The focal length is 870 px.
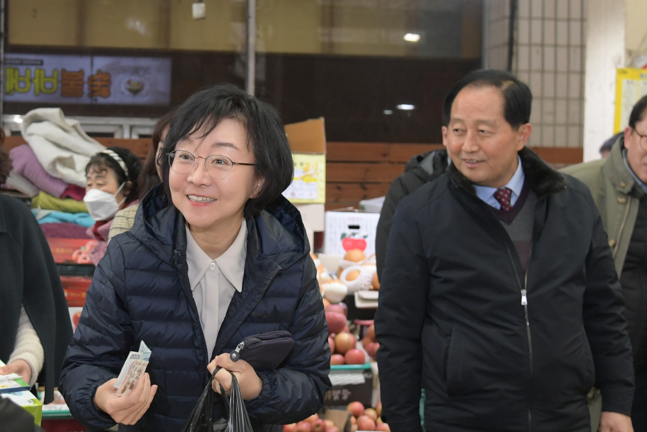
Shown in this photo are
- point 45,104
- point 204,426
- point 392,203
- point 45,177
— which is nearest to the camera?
point 204,426

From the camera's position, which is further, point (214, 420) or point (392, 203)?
point (392, 203)

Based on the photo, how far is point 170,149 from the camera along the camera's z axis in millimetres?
2134

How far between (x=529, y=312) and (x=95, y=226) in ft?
9.49

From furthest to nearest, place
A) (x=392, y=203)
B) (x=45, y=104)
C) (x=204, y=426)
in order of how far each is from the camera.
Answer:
(x=45, y=104) → (x=392, y=203) → (x=204, y=426)

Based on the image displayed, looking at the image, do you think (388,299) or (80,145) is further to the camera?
(80,145)

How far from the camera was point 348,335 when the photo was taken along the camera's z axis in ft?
15.5

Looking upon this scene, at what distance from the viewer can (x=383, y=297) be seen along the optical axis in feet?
9.56

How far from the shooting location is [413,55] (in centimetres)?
812

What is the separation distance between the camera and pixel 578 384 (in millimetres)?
2811

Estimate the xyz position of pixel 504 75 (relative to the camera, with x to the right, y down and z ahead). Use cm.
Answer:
(57, -45, 289)

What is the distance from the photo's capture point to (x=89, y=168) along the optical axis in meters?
5.11

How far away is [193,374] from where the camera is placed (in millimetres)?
2088

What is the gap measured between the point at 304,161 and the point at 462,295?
8.61ft

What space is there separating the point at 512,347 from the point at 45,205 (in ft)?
13.2

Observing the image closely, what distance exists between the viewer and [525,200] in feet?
9.49

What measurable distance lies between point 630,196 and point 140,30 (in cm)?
505

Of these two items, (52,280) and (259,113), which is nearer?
(259,113)

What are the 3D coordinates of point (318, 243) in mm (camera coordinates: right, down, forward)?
(-41, 172, 5579)

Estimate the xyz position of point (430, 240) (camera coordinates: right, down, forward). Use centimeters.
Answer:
(33, 7, 281)

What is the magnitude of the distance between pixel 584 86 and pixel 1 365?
22.7 ft

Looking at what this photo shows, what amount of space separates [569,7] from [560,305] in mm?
5896

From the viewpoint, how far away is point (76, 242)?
4.92 metres
